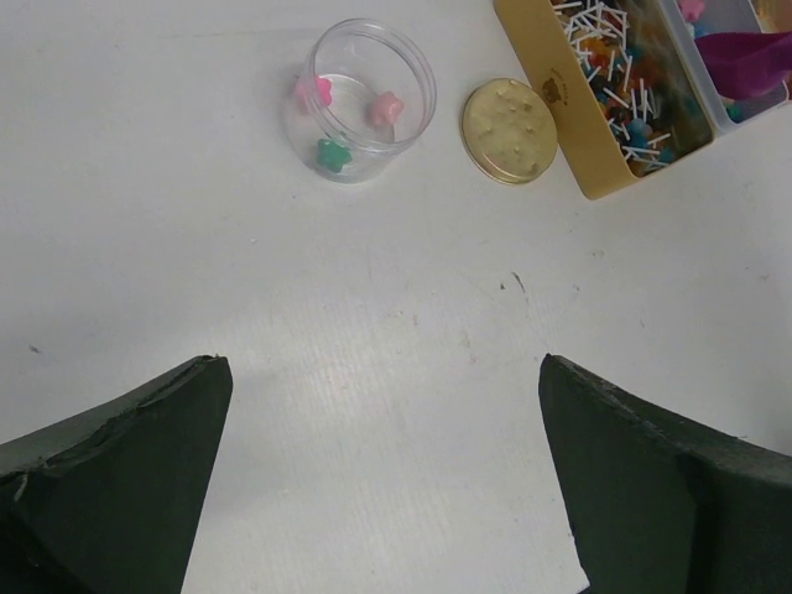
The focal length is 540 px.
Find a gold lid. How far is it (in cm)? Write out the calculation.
Location: (509, 133)
Opposite edges: (472, 94), (546, 168)
Apparent size = √((546 − 472)² + (168 − 94)²) = 105 px
Real size ≈ 8.2 cm
Distance from the camera = focal length × real size ÷ apparent size = 540 × 8.2 ÷ 105 = 42.2 cm
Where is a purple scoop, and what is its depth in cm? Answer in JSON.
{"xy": [749, 58], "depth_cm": 43.9}
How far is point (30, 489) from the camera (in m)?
0.07
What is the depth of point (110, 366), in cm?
30.0
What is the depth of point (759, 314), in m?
0.51
